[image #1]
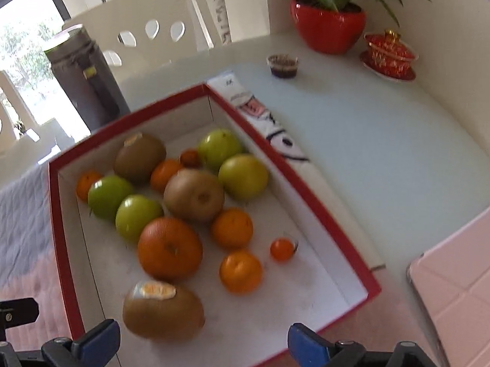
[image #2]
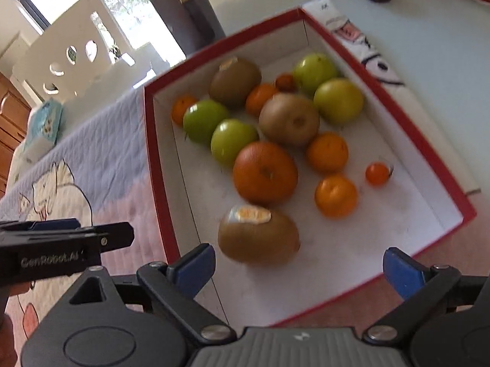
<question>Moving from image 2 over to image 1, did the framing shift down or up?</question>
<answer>up</answer>
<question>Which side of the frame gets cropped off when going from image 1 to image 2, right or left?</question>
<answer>right</answer>
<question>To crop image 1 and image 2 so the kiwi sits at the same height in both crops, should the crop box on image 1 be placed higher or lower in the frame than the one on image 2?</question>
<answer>lower</answer>
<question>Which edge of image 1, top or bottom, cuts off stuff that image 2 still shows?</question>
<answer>bottom</answer>
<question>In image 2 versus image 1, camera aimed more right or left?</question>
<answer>left</answer>
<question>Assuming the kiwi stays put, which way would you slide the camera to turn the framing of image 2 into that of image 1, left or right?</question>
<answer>right</answer>
